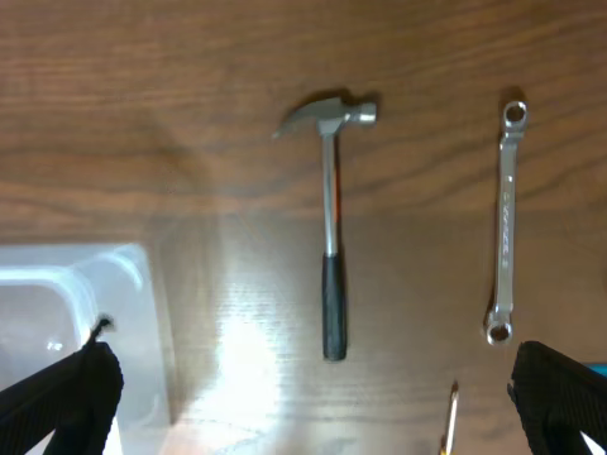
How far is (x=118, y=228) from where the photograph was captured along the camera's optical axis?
301mm

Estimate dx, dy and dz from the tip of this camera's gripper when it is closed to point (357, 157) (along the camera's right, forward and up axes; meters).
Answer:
(0.034, 0.179, 0.081)

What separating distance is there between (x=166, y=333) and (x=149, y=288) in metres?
0.037

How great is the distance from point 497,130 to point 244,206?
17.6 cm

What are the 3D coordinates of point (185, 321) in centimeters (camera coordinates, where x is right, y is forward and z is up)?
(-8.9, 31.3, -7.1)

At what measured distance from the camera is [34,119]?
11.35 inches

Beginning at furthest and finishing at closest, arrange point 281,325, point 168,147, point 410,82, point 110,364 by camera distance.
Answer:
1. point 281,325
2. point 168,147
3. point 410,82
4. point 110,364

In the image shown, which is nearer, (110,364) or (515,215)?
(110,364)

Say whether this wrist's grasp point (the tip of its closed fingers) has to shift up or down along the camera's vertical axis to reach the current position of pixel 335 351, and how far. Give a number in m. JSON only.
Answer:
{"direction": "down", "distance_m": 0.056}

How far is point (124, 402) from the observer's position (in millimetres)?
334

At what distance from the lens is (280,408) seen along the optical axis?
12.68 inches

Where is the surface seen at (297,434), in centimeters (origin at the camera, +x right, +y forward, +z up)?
(-0.4, 32.5, -16.4)

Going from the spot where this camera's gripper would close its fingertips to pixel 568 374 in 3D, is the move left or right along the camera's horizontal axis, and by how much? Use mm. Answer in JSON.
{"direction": "right", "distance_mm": 49}

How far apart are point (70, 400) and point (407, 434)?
0.976ft

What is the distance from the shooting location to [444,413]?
0.310 metres

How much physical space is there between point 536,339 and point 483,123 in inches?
6.27

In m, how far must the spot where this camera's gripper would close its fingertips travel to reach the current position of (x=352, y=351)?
0.221

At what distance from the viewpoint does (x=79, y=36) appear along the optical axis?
273 mm

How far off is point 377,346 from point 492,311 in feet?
0.280

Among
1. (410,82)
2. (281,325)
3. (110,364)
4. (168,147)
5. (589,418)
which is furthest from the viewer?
(281,325)

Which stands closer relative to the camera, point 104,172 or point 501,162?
point 501,162

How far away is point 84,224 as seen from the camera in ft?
0.993

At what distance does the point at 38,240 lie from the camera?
30.9cm

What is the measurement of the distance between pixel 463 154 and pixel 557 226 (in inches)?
3.20

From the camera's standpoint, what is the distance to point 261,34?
0.862 feet

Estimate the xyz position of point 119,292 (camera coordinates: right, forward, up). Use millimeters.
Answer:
(-139, 312, -49)

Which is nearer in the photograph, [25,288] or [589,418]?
[589,418]
